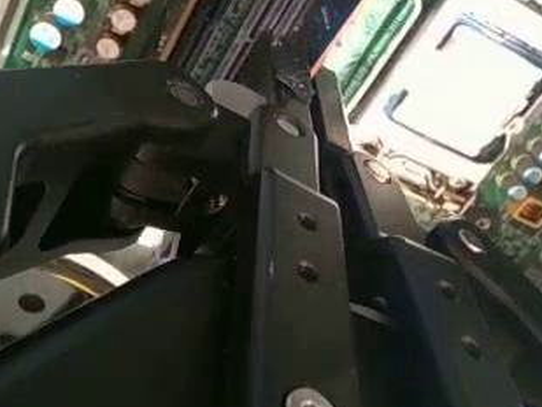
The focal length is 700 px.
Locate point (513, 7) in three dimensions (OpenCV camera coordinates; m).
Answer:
(0.065, -0.052, 0.181)

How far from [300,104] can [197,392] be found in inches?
2.97

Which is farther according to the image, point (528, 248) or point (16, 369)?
point (528, 248)

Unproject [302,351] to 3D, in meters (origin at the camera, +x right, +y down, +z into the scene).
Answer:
(0.003, 0.015, 0.073)

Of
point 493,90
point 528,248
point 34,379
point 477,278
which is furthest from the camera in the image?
point 528,248

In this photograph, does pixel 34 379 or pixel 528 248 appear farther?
pixel 528 248

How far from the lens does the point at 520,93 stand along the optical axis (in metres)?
0.195

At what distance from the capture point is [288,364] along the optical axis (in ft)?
0.231

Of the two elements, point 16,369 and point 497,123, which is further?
point 497,123

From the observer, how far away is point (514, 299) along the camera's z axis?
0.110m

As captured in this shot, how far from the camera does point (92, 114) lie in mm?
95

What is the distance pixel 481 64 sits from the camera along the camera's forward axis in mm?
189

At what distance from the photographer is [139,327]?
0.075m

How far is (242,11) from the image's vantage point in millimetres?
176

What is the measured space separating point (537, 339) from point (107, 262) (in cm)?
16.5

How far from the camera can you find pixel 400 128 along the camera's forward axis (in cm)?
20.2

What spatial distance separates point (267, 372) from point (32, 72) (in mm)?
55

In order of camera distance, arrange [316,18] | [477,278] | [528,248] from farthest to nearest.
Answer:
[528,248], [316,18], [477,278]

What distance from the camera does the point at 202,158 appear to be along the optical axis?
4.29 inches

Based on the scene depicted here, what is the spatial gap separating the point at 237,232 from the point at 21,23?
0.119 metres

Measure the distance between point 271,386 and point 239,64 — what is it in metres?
0.131

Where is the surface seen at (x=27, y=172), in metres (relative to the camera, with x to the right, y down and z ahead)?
(-0.030, -0.004, 0.086)

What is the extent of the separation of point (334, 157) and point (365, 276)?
1.25 inches
